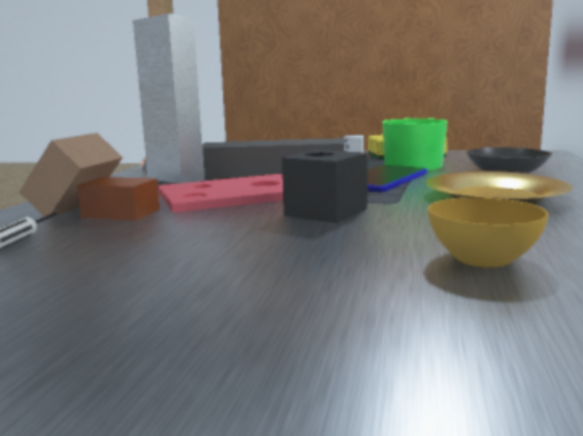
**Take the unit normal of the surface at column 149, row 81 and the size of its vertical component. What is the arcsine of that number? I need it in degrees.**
around 0°

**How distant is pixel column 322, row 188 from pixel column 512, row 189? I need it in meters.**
around 0.244m

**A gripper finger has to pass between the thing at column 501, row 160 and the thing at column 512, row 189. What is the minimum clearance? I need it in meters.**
around 0.034m

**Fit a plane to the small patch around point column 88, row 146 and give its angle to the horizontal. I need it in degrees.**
around 42°

